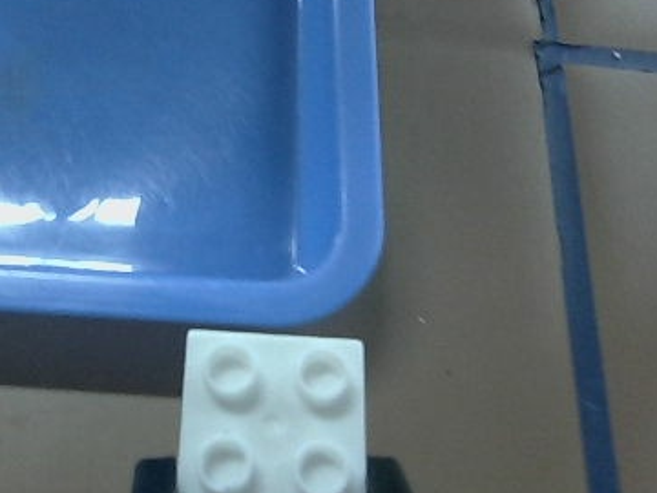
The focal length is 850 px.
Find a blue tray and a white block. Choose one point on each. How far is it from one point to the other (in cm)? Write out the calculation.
Blue tray: at (117, 123), depth ≈ 32.1 cm
White block: at (271, 453), depth ≈ 14.4 cm
Gap in the image plane ≈ 8.6 cm
Depth gap = 32.1 − 14.4 = 17.7 cm
Straight-line distance = √(gap in the image plane² + depth gap²) = √(8.6² + 17.7²) = 19.7 cm
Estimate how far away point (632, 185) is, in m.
0.31
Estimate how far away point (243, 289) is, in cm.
25.7
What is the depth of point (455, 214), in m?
0.30
